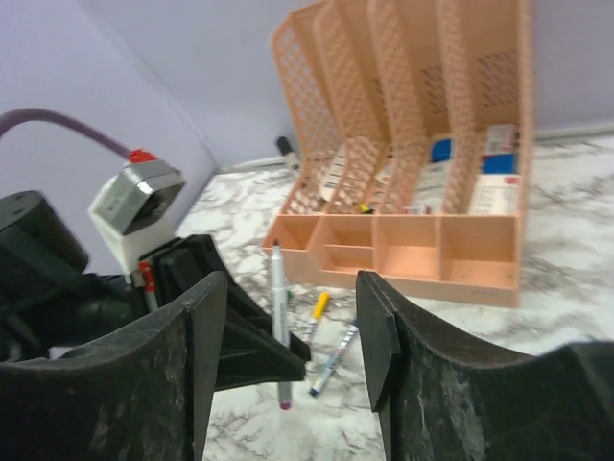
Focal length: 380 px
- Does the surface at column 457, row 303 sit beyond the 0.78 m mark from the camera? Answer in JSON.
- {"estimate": false}
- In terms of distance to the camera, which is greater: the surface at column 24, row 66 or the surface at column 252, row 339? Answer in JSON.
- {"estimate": "surface at column 24, row 66"}
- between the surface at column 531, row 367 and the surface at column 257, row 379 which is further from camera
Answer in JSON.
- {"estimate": "surface at column 257, row 379"}
